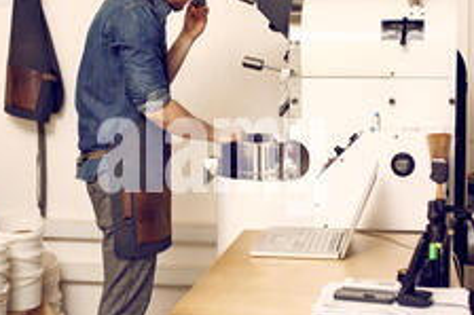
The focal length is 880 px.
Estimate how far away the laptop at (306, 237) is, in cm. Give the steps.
Endpoints: (249, 251), (378, 178)
Actual span ≈ 38.2 cm
Span in the image = √((378 - 249)² + (251 - 178)²) = 148 px
Depth = focal length · actual span / span in the image = 880 · 38.2 / 148 = 227.1 cm
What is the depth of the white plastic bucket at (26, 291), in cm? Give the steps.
Endpoints: (25, 277), (25, 312)
Actual span ≈ 13.7 cm
Span in the image = 312 - 277 = 35 px
Depth = focal length · actual span / span in the image = 880 · 13.7 / 35 = 344.5 cm
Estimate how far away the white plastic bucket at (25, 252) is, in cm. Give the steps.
Endpoints: (8, 252), (42, 252)
Actual span ≈ 13.8 cm
Span in the image = 42 - 8 = 34 px
Depth = focal length · actual span / span in the image = 880 · 13.8 / 34 = 357.2 cm
